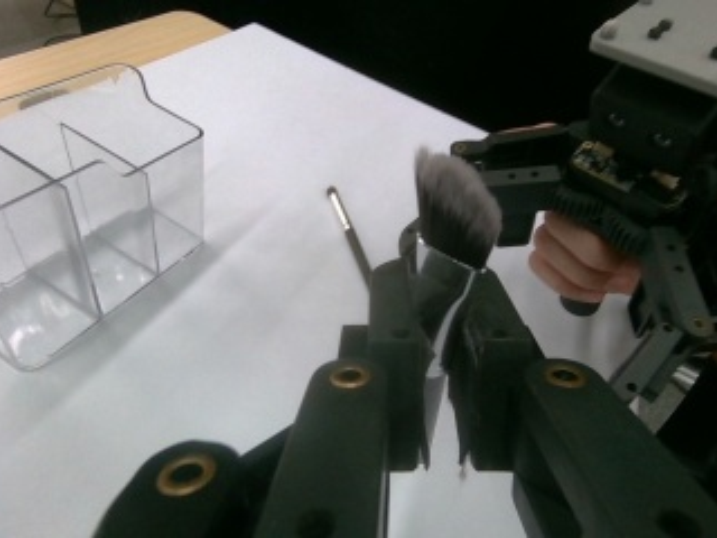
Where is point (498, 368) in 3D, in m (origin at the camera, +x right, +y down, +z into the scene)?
(0.022, 0.015, 0.074)

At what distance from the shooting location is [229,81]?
473 mm

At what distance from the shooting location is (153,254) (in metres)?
0.29

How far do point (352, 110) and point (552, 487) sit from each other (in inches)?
18.19

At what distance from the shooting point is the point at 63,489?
218mm

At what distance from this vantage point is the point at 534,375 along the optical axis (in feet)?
0.23

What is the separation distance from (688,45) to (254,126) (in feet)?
1.12

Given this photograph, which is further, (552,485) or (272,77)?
(272,77)

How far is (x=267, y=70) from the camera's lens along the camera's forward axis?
1.654 ft

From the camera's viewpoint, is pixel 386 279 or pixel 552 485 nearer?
pixel 552 485

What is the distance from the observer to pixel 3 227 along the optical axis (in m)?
0.19

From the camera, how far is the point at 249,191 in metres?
0.37

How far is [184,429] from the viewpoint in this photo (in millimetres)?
246

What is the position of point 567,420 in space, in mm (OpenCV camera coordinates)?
(26, 19, 60)

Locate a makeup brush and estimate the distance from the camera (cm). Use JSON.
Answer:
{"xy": [453, 225], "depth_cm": 8.1}

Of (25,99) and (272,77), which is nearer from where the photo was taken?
(25,99)

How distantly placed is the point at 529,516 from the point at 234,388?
218 mm

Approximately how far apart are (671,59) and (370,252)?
0.741 feet
